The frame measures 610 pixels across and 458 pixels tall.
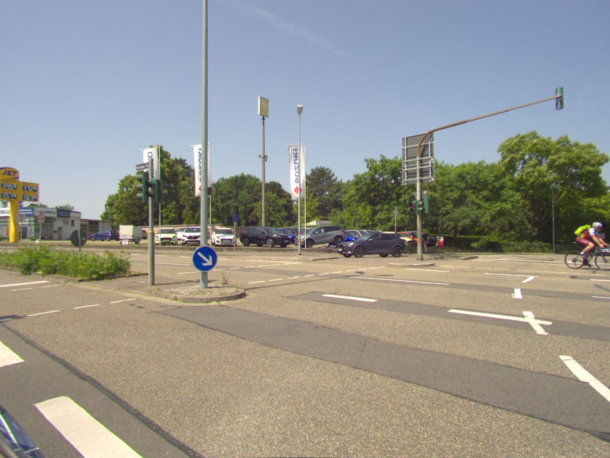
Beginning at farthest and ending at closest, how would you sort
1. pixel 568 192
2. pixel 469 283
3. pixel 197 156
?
pixel 568 192, pixel 197 156, pixel 469 283

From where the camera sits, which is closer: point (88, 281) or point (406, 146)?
point (88, 281)

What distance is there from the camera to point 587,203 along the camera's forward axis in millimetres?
60055

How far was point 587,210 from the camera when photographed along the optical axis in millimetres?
59704

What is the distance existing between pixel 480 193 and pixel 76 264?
1386 inches

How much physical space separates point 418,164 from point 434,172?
851 millimetres

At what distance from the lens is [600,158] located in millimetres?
49981

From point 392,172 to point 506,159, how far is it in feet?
106

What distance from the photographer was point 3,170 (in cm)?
4028

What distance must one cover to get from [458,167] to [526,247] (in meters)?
17.0

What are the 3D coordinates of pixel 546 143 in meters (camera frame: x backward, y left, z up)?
(-50.09, -31.62, 10.91)

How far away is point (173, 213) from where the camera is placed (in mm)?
74730

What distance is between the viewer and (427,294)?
875 cm

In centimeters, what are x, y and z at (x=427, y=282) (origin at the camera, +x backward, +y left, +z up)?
(-1092, -350, -148)

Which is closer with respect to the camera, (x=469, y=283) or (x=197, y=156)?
(x=469, y=283)

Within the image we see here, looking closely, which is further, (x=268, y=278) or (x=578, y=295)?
(x=268, y=278)

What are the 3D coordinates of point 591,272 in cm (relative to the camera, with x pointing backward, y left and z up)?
(-1314, -984, -146)

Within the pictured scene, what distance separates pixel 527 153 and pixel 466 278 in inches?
1944

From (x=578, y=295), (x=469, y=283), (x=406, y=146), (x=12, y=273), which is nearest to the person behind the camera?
(x=578, y=295)

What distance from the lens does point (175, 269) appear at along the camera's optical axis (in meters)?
16.1

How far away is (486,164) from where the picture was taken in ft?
129

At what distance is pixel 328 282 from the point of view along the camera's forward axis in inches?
438

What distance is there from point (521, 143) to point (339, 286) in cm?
5416
